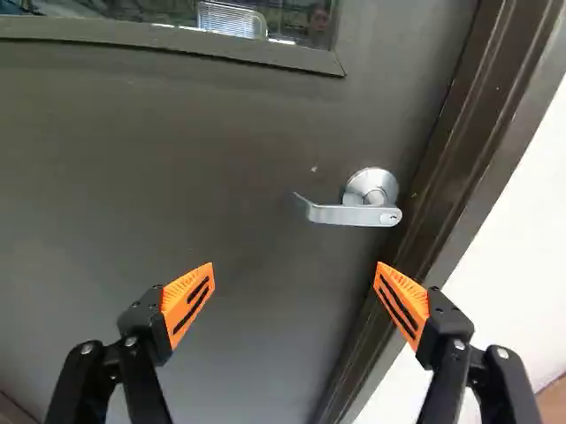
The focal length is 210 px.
Check whether the distance from the camera to the metal handle seen at column 355, row 215 is below 11 cm.
Answer: no
Range to the door seen at column 222, row 159, in cm? Reply in plain English.
Answer: From where the picture was taken, the door seen at column 222, row 159 is about 28 cm away.
Measure how much further back the point at column 144, row 124 is relative to the point at column 447, row 399. (Unit: cm) Reply in plain English.
Answer: How much farther the point at column 144, row 124 is than the point at column 447, row 399 from the camera: 17 cm.
Tell me the distance from the viewpoint to the point at column 510, row 382. (Unit: cm) Reply in plain English.
Answer: The point at column 510, row 382 is at a depth of 8 cm.
Between the point at column 239, row 12 and the point at column 179, row 158, which is at greater depth? Reply in plain English.
Answer: Checking the point at column 239, row 12 against the point at column 179, row 158, the farther from the camera turns out to be the point at column 179, row 158.
Is the point at column 304, row 25 more distant from the camera than 15 cm?
Answer: yes
